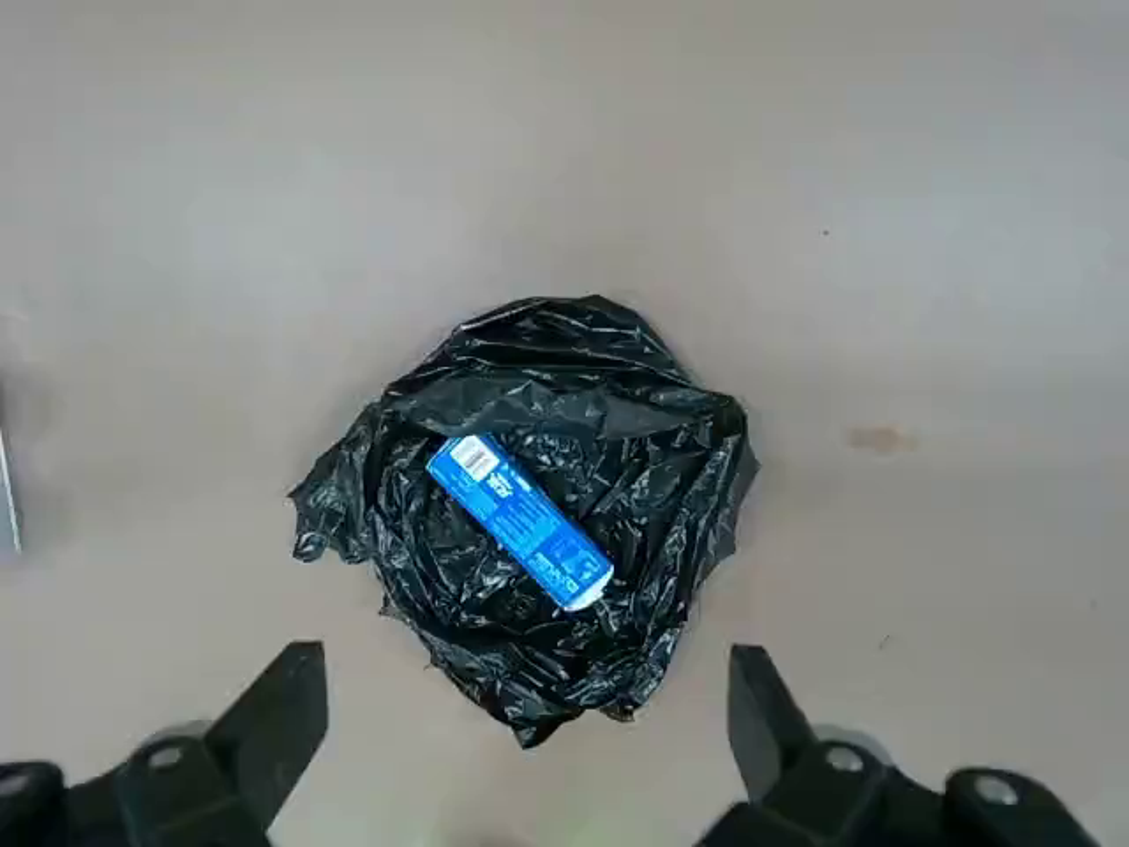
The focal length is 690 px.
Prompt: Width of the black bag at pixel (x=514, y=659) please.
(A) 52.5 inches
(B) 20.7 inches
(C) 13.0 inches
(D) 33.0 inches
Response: C

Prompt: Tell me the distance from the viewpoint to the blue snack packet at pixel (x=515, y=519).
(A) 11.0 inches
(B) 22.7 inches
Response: B

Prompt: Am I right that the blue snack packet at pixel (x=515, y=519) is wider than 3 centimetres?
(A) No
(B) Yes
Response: B

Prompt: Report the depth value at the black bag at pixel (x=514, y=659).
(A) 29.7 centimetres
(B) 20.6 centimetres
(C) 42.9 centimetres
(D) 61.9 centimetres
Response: D

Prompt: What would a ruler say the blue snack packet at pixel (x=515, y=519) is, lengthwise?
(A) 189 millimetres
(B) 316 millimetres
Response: A

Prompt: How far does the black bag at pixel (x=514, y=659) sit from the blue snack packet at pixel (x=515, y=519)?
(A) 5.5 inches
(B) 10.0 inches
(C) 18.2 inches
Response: A

